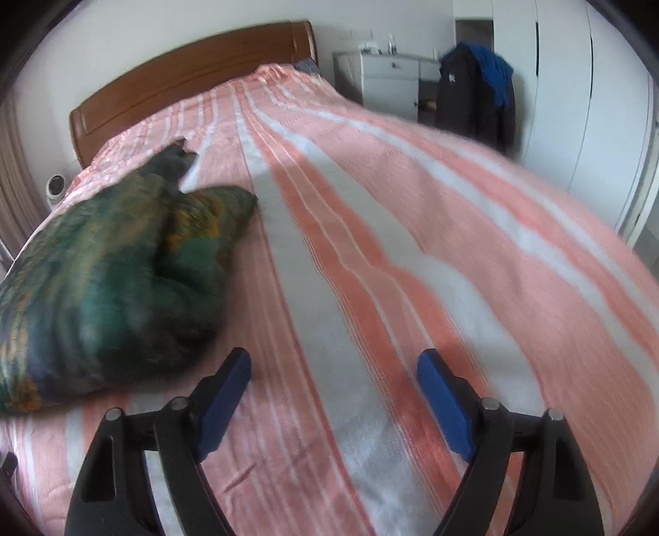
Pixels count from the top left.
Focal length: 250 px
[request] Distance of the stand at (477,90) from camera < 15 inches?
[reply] nope
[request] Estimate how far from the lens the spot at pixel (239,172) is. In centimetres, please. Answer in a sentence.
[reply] From the lens, the spot at pixel (239,172) is about 32 centimetres away.
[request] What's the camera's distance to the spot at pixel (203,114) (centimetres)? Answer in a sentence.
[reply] The distance from the camera to the spot at pixel (203,114) is 95 centimetres.
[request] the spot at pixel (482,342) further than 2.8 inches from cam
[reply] yep
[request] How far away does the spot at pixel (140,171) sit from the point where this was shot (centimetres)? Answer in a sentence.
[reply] The estimated depth of the spot at pixel (140,171) from the camera is 14 centimetres.
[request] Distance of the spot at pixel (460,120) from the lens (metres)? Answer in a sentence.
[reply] The spot at pixel (460,120) appears at a camera distance of 1.06 metres.
